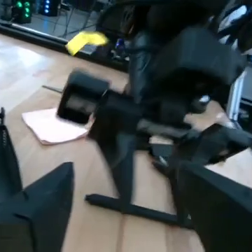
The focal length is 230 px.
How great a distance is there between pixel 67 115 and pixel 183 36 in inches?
4.54

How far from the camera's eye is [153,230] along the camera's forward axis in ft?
0.73

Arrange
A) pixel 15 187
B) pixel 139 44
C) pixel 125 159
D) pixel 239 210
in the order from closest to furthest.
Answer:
1. pixel 239 210
2. pixel 125 159
3. pixel 15 187
4. pixel 139 44

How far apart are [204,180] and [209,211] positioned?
11 mm

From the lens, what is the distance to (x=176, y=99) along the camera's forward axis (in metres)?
0.20

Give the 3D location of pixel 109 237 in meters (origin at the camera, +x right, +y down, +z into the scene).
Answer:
(-0.015, 0.101, 0.202)

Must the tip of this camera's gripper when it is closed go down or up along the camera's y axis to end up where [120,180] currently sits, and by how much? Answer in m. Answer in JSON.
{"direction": "down", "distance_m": 0.022}

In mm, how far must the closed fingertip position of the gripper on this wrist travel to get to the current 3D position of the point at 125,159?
69

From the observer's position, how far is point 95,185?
25.1 centimetres

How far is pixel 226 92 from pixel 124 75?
0.28 meters

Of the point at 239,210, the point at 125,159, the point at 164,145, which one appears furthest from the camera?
the point at 164,145

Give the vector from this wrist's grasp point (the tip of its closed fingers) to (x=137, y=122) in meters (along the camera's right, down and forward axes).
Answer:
(0.010, -0.023, 0.080)

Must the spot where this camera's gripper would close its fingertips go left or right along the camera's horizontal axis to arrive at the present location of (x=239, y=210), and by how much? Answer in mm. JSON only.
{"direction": "right", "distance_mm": 33}

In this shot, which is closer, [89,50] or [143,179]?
[143,179]

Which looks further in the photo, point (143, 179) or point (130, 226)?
point (143, 179)

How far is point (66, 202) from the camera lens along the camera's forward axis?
0.289ft

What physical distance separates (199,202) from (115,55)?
0.63 metres

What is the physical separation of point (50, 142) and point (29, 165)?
0.05 metres

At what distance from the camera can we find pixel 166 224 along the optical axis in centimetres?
23.6

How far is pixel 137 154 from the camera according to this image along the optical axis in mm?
328

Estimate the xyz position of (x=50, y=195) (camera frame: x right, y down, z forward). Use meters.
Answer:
(-0.024, 0.022, 0.071)

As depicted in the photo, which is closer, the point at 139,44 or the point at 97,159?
the point at 139,44

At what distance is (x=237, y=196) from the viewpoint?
71mm

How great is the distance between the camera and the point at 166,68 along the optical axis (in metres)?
0.18

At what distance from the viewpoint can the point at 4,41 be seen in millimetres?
589

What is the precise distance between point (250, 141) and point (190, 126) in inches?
2.28

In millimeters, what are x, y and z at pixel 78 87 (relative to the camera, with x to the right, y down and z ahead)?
(-37, -29, 173)
